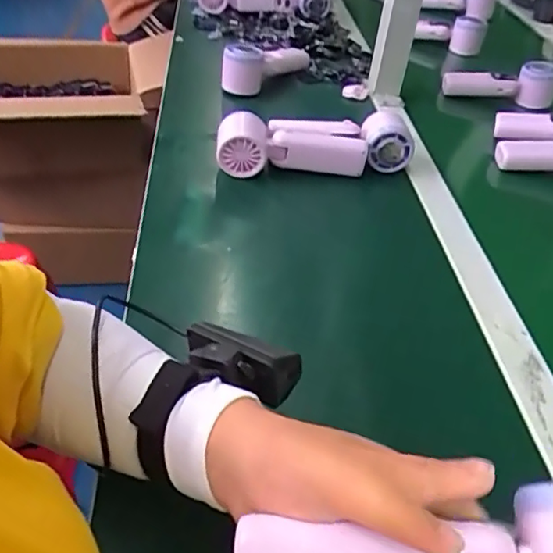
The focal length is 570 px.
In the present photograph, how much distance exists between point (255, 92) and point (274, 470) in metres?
0.667

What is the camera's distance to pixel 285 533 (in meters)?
0.224

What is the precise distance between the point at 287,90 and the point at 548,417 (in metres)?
0.657

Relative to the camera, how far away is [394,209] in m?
0.652

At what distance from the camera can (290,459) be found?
0.766 feet

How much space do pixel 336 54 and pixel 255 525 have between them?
0.860m

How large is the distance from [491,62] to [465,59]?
5.8cm

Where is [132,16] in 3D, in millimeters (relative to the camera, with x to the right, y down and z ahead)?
(-393, -708, 1554)

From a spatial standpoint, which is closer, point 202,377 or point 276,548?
point 276,548

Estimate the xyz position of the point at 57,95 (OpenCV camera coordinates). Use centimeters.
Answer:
(-51.9, -42.9, 135.1)

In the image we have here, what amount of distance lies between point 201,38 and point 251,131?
0.475 m

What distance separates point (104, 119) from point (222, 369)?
1135 mm

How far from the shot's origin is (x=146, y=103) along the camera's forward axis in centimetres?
119.7

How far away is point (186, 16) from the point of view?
1025mm

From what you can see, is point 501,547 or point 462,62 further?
point 462,62

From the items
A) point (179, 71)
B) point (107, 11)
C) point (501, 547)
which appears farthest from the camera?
point (107, 11)

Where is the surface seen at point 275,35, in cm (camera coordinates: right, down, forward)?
(-0.2, -42.8, 101.2)

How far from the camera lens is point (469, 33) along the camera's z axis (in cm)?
103.3

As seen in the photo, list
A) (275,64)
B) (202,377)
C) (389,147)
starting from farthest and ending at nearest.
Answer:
(275,64) > (389,147) > (202,377)

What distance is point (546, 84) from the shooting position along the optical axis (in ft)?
2.868

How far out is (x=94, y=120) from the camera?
4.368ft

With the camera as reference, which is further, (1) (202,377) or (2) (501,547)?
(1) (202,377)

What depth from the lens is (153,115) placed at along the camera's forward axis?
1.200 m
